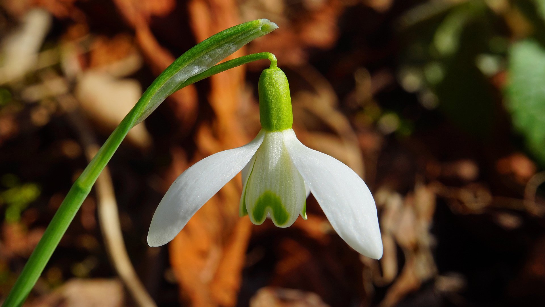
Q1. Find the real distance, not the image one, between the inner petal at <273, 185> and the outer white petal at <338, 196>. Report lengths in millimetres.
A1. Approximately 11mm.

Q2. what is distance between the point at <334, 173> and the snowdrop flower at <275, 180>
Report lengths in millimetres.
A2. Approximately 9mm.

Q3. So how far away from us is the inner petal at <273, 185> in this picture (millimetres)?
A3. Approximately 87mm.

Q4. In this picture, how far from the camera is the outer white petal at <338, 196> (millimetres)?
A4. Approximately 81mm.

